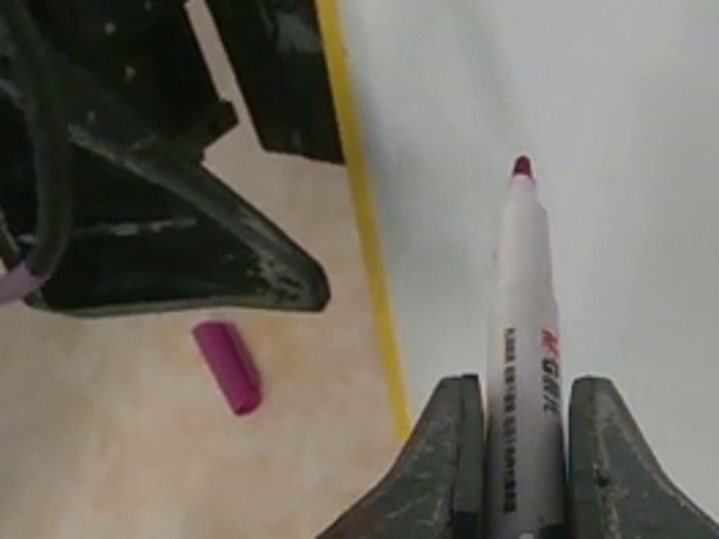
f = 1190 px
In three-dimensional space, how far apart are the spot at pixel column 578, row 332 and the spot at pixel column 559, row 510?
21.3 cm
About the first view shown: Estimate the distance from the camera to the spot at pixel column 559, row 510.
10.1 cm
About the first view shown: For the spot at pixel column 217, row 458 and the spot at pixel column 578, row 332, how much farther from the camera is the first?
17.4 cm
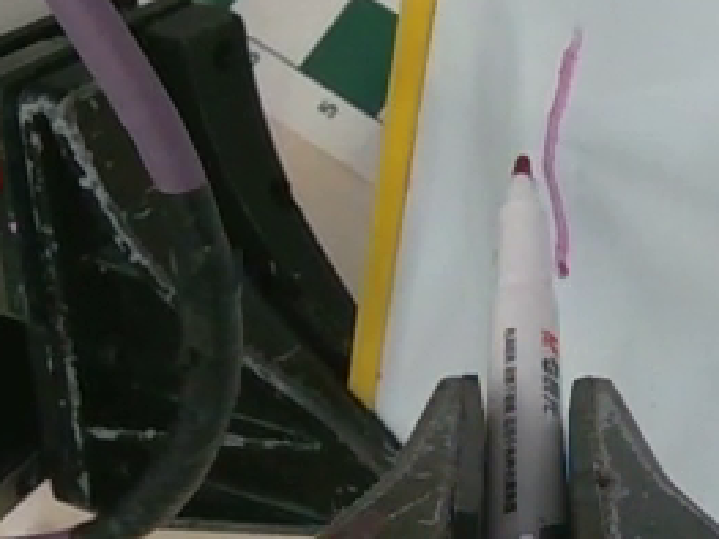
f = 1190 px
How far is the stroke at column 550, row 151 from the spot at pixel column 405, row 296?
4.7 cm
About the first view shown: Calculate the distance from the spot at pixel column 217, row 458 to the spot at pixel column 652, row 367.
23.2 cm
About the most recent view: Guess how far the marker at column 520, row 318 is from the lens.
15.3 cm
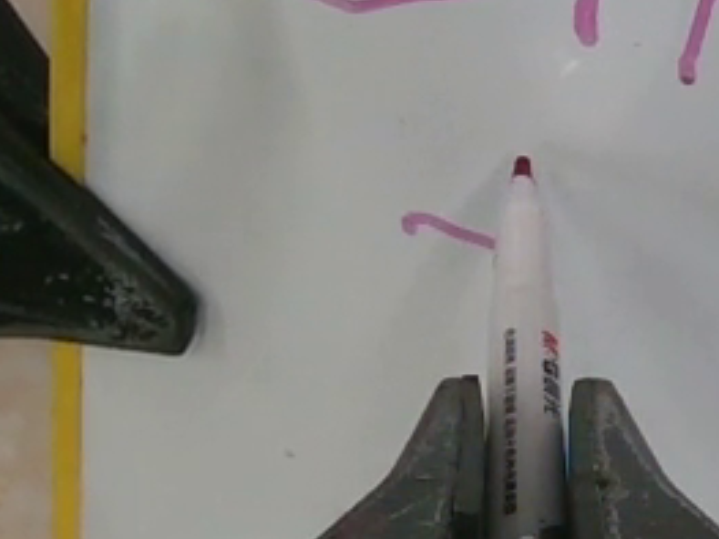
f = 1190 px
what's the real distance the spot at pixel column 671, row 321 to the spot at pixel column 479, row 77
5.6 cm
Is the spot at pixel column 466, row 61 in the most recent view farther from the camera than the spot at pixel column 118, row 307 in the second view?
no
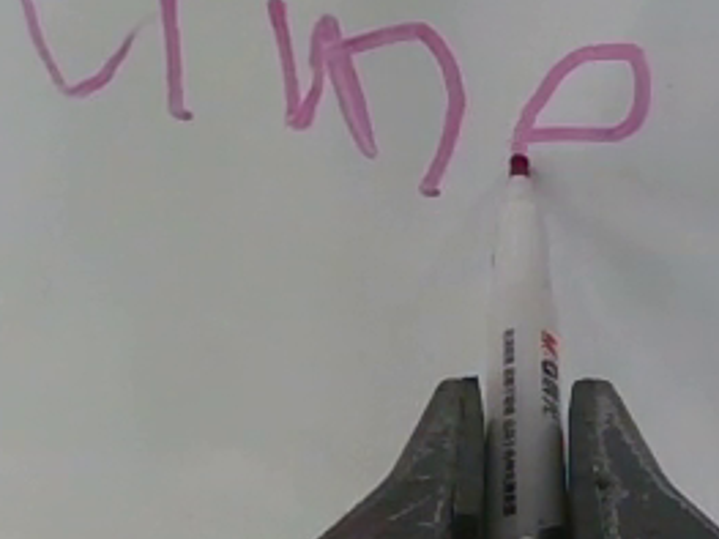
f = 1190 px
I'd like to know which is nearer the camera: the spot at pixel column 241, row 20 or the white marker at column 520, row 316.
the white marker at column 520, row 316
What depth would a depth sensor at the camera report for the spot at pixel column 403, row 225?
21.0 cm
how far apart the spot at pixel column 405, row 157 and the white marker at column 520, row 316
5.3 cm
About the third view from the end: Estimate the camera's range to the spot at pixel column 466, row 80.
19.9 cm
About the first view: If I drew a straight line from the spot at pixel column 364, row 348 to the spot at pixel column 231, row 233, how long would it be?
17.5 cm
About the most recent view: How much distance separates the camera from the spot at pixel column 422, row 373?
23.1 cm
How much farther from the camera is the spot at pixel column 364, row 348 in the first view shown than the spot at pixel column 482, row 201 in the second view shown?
24.8 cm
